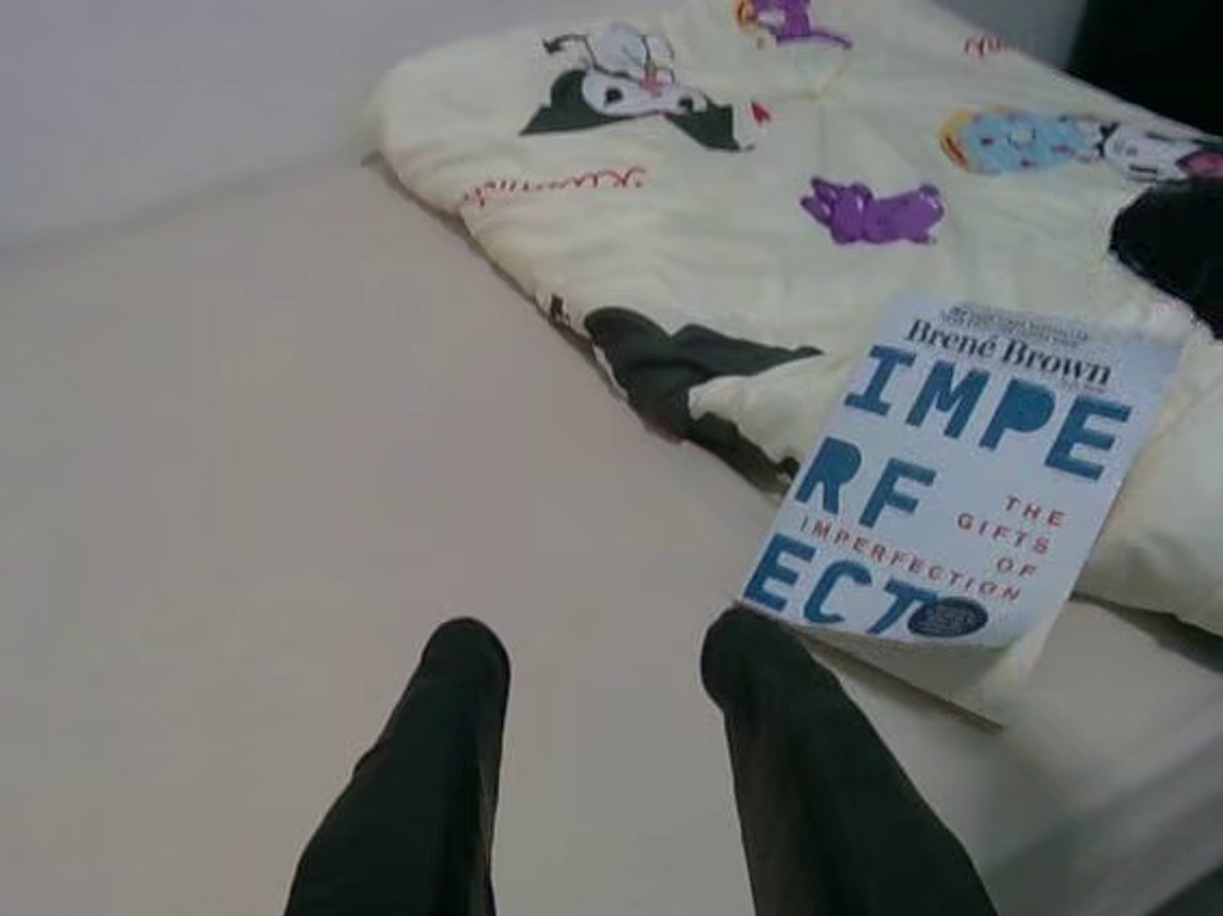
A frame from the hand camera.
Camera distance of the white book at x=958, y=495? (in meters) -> I'd say 0.449 m.
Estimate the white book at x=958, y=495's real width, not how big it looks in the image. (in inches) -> Approximately 5.7 in.
